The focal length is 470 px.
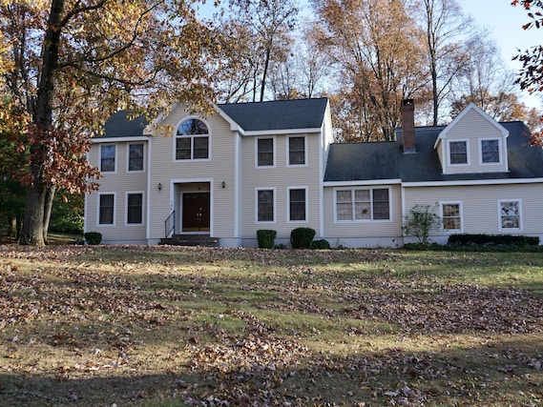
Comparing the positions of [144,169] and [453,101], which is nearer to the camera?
[144,169]

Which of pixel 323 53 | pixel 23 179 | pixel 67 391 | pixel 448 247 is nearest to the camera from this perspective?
pixel 67 391

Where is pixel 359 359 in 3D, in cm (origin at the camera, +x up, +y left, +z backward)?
(-207, -116, -614)

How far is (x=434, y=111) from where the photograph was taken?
32.0 meters

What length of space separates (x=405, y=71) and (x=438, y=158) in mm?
12552

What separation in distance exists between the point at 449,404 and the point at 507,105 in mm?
33879

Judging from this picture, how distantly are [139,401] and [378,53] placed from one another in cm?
3129

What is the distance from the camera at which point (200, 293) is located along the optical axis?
29.6 feet

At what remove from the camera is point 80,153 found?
46.0 feet

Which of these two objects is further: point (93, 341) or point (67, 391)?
point (93, 341)

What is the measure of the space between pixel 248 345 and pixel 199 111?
10.3m

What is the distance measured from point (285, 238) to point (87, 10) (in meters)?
12.0

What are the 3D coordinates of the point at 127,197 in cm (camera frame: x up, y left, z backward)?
(27, 693, -2256)

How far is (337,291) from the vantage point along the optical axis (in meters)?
10.2

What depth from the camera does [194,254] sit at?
14428 mm

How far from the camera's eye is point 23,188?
22998 millimetres

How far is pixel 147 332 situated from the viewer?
6.38 m

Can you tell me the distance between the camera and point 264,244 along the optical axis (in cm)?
2018

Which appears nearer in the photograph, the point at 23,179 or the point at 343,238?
the point at 23,179

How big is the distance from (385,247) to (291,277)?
10391mm

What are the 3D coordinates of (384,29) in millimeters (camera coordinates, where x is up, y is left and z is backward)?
(11697, -7549, -31001)

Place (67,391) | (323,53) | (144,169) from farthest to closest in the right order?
(323,53) > (144,169) > (67,391)

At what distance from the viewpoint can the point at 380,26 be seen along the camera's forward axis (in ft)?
102
